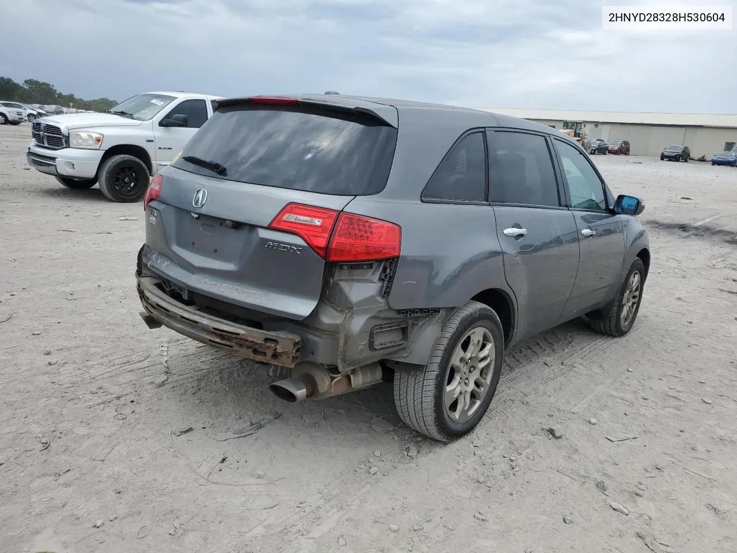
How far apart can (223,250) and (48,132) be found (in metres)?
8.86

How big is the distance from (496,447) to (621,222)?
2550 millimetres

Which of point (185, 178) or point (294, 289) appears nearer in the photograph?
point (294, 289)

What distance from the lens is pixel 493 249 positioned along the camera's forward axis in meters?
3.32

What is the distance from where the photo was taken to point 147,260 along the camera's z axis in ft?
11.6

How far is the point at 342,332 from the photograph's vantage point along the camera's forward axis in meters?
2.72

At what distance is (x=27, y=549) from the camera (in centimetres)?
239

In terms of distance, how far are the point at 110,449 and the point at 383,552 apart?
1.57 meters

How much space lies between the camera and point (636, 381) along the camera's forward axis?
449 cm

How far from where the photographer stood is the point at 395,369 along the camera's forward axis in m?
3.12

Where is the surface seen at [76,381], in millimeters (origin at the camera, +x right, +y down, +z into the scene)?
(-1897, 684, 3775)

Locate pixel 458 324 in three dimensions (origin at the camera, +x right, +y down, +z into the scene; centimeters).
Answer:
(49, 26, 314)

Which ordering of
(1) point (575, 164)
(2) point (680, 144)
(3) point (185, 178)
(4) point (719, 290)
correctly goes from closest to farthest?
(3) point (185, 178) < (1) point (575, 164) < (4) point (719, 290) < (2) point (680, 144)

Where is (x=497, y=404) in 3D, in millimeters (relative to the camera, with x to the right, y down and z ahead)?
(871, 863, 3926)

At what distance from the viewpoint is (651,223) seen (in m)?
12.3

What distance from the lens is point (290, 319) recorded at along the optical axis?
2799mm

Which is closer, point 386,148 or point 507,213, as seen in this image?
point 386,148

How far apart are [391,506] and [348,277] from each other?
1136 mm

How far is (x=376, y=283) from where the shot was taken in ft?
9.10

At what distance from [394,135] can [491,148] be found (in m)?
0.85

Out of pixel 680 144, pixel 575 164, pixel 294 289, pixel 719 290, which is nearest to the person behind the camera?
pixel 294 289

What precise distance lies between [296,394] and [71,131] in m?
8.87

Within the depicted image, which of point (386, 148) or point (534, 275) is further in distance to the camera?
point (534, 275)
